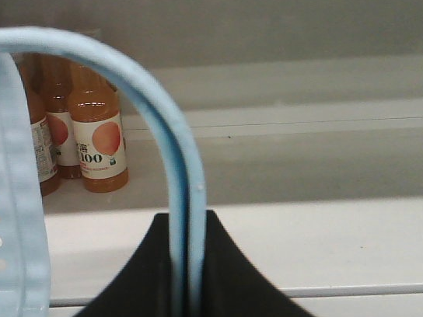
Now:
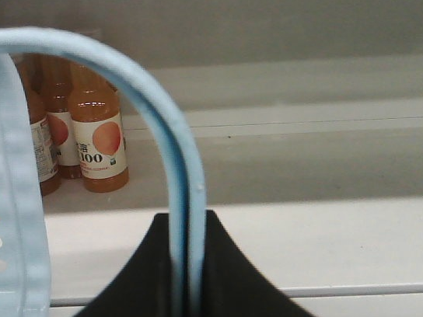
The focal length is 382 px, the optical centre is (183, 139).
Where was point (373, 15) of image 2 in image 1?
[373, 15]
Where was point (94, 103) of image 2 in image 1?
[94, 103]
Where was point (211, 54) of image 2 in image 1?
[211, 54]
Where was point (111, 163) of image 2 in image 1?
[111, 163]
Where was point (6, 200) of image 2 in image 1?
[5, 200]
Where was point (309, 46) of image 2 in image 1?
[309, 46]
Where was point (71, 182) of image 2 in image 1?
[70, 182]
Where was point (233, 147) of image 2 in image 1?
[233, 147]
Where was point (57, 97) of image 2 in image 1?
[57, 97]
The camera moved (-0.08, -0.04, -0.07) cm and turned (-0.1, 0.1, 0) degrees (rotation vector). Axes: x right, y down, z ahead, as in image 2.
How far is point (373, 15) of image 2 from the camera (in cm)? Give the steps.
Same point in image 1: (373, 15)
Lens distortion: small
Corrected for the turn = (373, 15) rotated by (0.1, -0.1, 0) degrees = (372, 14)
Shift in x = 372 - 373 = -1 px, too small to triangulate
Estimated depth ≈ 58.1 cm
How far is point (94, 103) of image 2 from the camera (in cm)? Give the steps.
Same point in image 1: (94, 103)
Lens distortion: small
Corrected for the turn = (94, 103) rotated by (0.1, -0.1, 0) degrees = (93, 102)
Shift in x = 93 - 94 = -1 px, too small to triangulate
Estimated depth ≈ 46.1 cm
